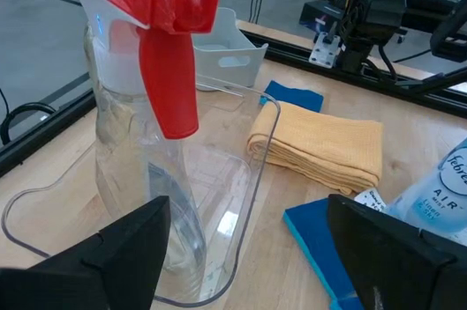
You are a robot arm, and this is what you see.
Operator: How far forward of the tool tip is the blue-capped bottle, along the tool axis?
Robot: The remaining forward travel before the fingers are even with the blue-capped bottle is 12.6 centimetres.
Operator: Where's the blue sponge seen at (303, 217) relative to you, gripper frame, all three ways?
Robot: The arm brings its fingertips to the blue sponge seen at (303, 217) by translating the gripper 8.6 centimetres right, 12.8 centimetres down and 19.3 centimetres forward.
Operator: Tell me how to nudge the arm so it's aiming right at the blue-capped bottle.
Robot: Aiming the tool tip at the blue-capped bottle without moving forward requires 18.9 centimetres right and 7.2 centimetres down.
